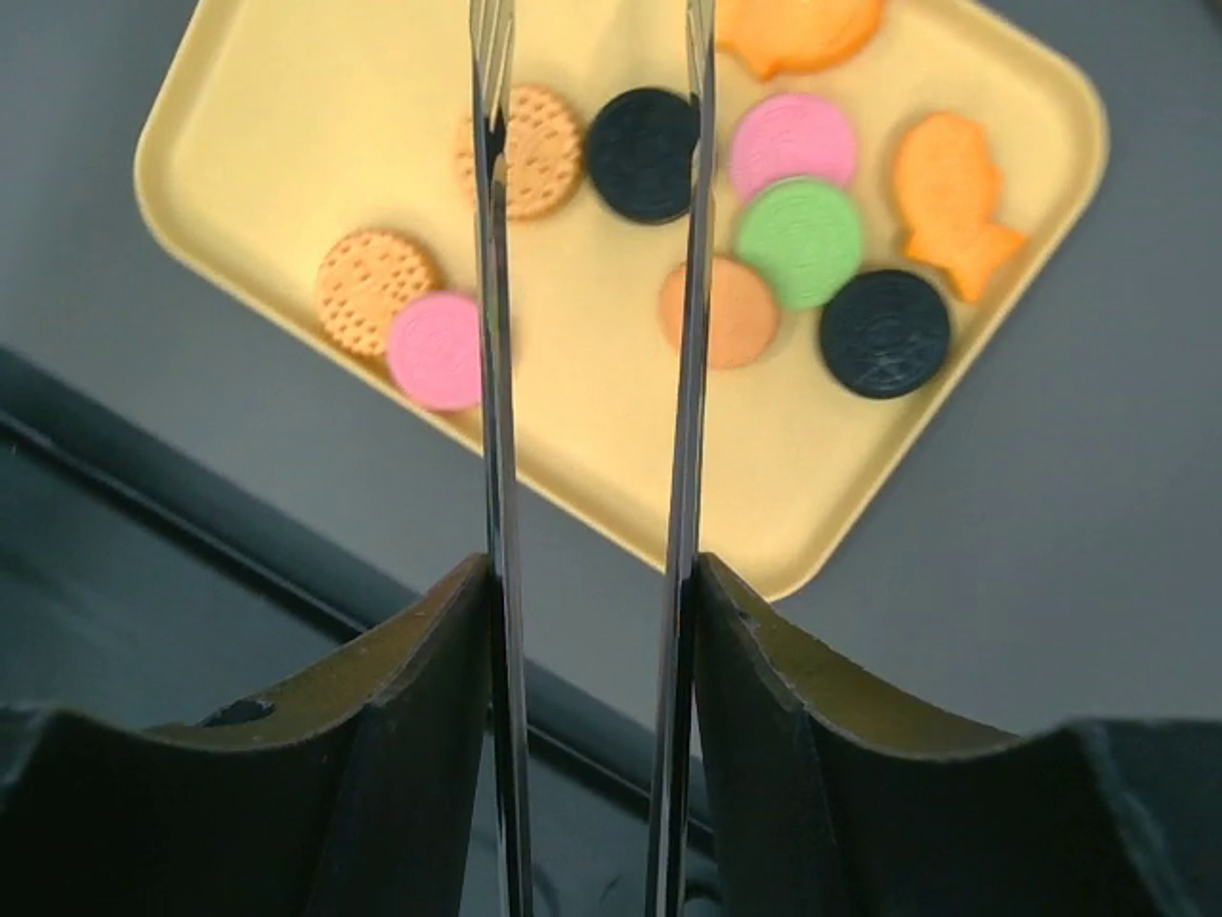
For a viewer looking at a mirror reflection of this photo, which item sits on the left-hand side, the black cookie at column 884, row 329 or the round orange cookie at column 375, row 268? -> the black cookie
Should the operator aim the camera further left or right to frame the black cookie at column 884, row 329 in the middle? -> right
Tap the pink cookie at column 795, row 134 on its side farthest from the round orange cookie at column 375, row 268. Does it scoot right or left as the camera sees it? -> left
